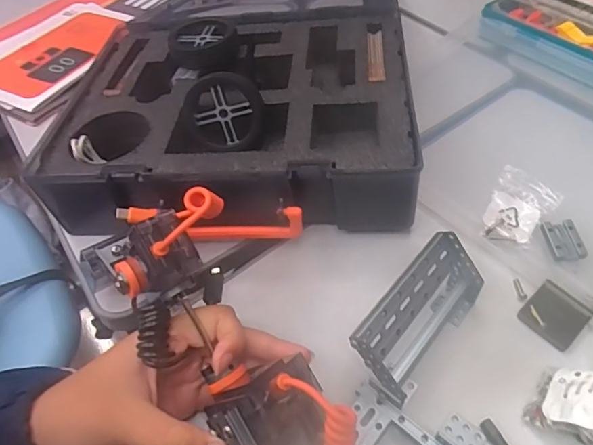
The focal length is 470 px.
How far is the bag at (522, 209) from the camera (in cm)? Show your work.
Edge pixels: (528, 174), (489, 238)
Actual size ≈ 6.1 cm
Size in pixels = sqrt((528 - 489)^2 + (238 - 174)^2) = 75 px
Distance from the camera = focal length * actual size / size in pixels = 470 * 6.1 / 75 = 38.2 cm
